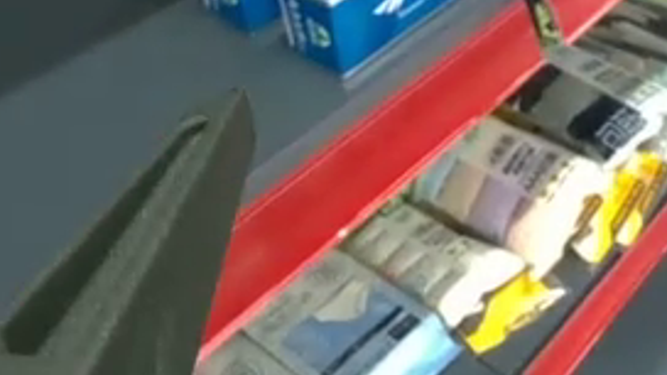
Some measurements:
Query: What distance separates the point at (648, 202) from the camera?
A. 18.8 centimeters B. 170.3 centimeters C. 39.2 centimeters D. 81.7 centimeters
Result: D.
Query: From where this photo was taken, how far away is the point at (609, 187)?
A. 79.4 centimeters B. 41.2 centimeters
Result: A.
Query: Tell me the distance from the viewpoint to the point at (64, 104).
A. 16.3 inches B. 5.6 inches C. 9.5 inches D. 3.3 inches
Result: A.
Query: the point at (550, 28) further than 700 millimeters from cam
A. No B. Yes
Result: A.
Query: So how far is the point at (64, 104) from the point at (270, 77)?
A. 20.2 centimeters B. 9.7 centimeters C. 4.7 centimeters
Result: B.
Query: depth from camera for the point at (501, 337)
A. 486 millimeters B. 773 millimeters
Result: B.
